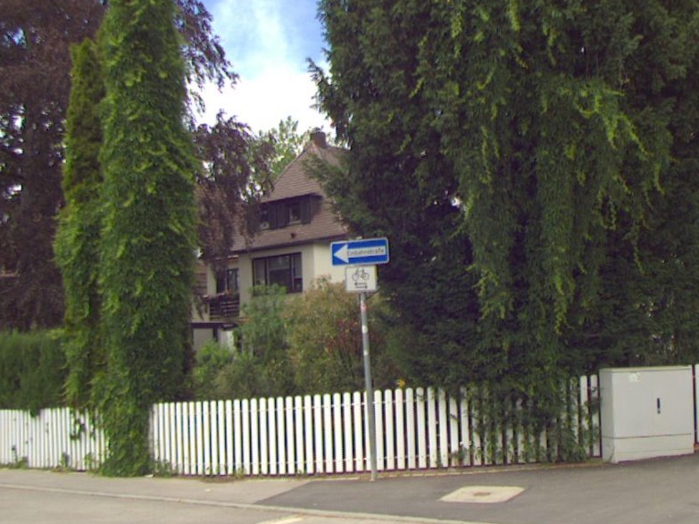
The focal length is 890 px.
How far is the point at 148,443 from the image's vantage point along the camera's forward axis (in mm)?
13284

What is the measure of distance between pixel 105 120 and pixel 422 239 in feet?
17.5

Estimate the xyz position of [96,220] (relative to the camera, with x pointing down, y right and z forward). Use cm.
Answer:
(-62, -393, 1388)

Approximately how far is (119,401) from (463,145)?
270 inches

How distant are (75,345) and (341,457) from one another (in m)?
5.19

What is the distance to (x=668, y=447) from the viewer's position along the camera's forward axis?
36.0 ft

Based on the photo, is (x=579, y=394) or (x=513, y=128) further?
(x=579, y=394)

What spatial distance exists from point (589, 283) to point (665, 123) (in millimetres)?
1977

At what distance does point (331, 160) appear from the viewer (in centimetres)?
1227

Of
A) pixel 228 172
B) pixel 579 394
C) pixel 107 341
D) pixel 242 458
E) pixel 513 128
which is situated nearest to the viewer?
pixel 513 128

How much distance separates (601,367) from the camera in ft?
37.3

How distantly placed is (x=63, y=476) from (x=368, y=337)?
20.8 ft

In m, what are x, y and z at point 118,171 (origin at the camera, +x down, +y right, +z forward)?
(-1.28, -3.42, 13.23)

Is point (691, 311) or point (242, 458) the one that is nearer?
point (691, 311)

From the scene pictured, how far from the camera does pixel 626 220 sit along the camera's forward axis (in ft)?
36.9

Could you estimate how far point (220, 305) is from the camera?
131 ft

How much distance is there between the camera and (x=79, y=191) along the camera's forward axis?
46.4 feet

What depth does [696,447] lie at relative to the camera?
36.3 feet

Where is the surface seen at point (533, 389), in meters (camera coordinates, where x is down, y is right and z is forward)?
(1.54, 2.31, 11.04)

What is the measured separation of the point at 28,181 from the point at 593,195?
72.3 ft

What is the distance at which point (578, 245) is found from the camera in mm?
10926

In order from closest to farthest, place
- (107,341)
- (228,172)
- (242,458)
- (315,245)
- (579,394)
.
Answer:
(579,394) → (242,458) → (107,341) → (228,172) → (315,245)

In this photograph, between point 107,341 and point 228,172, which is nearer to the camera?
point 107,341
